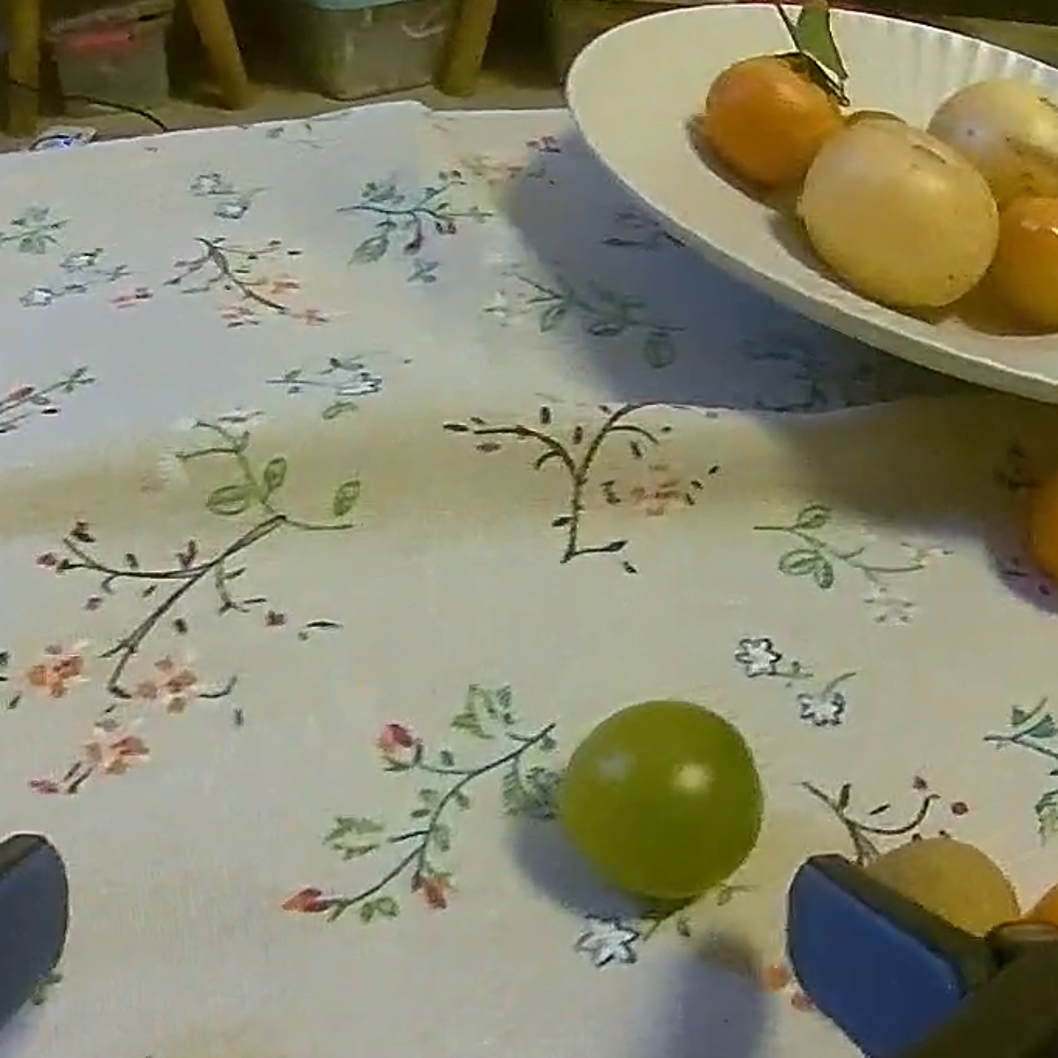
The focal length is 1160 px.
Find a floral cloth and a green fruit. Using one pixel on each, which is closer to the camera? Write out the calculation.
Floral cloth: at (224, 512), depth: about 21.7 cm
Green fruit: at (663, 791), depth: about 15.9 cm
Depths: 15.9 < 21.7
Closer: green fruit
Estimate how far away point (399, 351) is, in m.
0.252
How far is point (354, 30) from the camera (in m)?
1.038
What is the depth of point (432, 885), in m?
0.171
